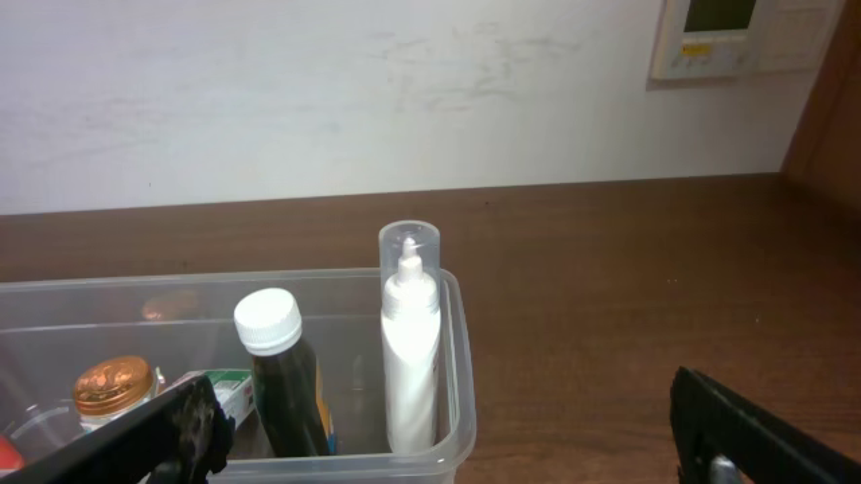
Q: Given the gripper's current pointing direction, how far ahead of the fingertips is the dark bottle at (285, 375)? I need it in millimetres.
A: 86
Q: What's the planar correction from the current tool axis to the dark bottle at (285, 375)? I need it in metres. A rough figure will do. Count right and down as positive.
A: (-0.07, 0.07)
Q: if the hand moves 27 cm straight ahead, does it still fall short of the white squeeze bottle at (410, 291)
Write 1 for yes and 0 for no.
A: 0
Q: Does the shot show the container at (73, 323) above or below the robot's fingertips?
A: above
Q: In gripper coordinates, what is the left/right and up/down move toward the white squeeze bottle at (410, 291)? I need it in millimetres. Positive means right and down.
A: (-8, 38)
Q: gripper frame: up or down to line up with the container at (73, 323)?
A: down
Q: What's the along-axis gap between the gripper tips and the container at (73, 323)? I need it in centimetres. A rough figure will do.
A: 15
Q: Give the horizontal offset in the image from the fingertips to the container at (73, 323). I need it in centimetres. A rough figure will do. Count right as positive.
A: -23
